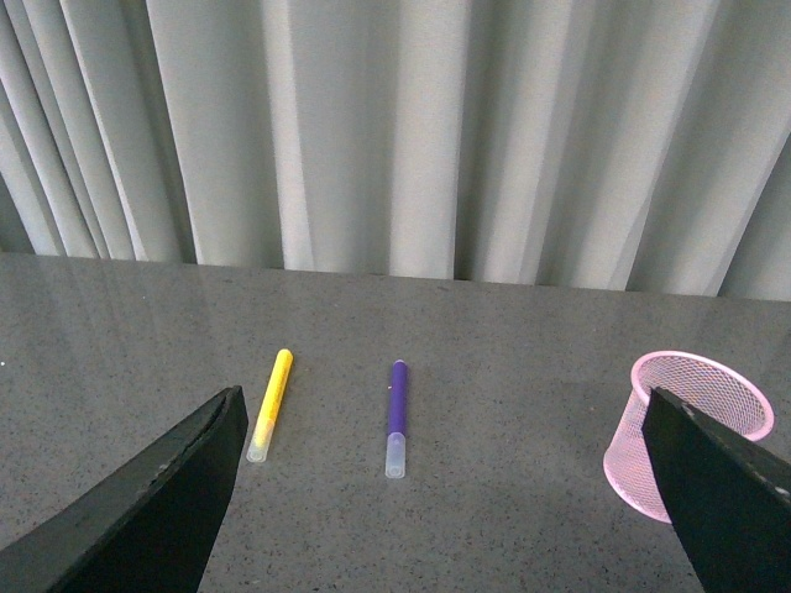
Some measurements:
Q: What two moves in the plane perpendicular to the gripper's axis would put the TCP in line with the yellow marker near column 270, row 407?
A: 12.0 cm to the left, then 22.9 cm down
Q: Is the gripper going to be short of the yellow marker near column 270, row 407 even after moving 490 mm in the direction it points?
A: No
